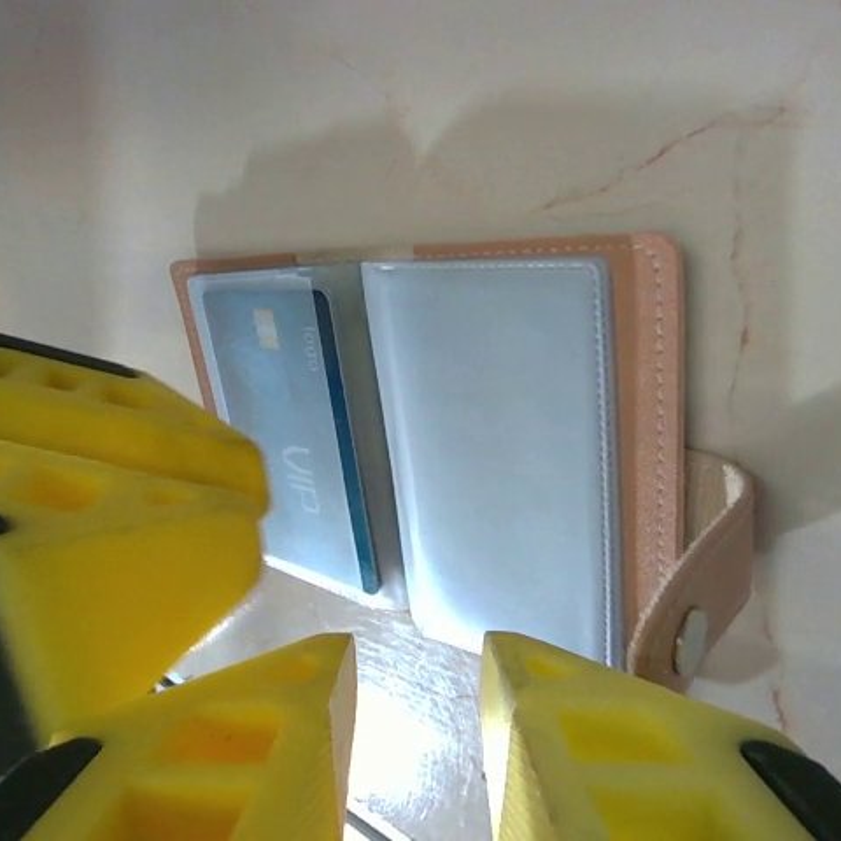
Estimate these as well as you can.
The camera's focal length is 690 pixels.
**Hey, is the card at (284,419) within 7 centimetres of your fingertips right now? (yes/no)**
no

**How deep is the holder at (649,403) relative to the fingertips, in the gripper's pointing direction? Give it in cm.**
4.1 centimetres

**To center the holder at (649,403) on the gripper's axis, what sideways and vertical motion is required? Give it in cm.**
4.0 centimetres right / 2.0 centimetres up

